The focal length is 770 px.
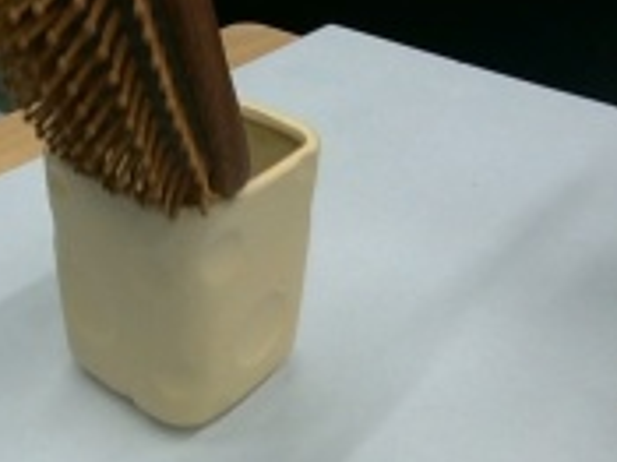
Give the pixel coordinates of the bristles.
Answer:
(44, 15)

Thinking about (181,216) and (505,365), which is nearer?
(181,216)

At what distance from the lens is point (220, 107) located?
0.219m

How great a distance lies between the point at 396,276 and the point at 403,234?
1.62 inches

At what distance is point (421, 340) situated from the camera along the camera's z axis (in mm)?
372

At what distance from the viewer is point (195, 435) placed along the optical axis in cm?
30.8

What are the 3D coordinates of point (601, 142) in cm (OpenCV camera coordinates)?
(19.7, -5.9, 55.8)

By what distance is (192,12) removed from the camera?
198 mm

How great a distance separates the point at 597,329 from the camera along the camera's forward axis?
39.2 cm

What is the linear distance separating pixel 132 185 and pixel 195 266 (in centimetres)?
3.6

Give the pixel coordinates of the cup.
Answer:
[188,287]

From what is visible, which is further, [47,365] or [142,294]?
[47,365]

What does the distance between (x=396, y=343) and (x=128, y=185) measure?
17.6 cm

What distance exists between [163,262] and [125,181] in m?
0.033

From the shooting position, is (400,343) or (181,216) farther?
(400,343)

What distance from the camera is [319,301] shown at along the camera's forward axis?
1.276 ft

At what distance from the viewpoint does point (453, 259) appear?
42.9 centimetres

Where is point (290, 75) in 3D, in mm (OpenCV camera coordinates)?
(-16, -122, 615)

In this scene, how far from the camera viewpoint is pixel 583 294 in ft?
1.358
